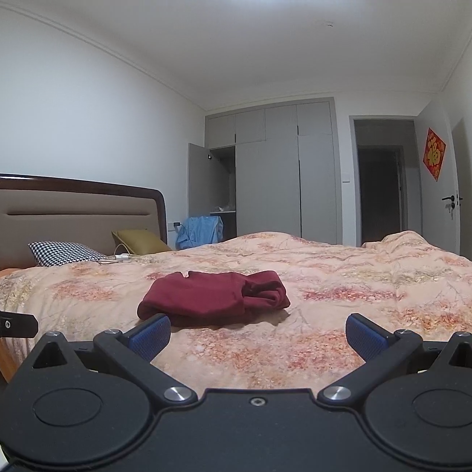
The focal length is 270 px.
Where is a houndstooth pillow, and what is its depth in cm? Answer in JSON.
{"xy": [48, 253], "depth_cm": 107.9}
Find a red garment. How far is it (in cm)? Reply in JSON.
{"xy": [201, 298], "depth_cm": 45.2}
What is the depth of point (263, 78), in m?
2.892
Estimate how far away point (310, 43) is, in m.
2.123
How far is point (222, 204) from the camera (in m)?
3.844
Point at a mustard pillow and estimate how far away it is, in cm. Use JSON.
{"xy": [138, 241], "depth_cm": 185.6}
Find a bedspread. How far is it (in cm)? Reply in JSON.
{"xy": [401, 281], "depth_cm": 64.3}
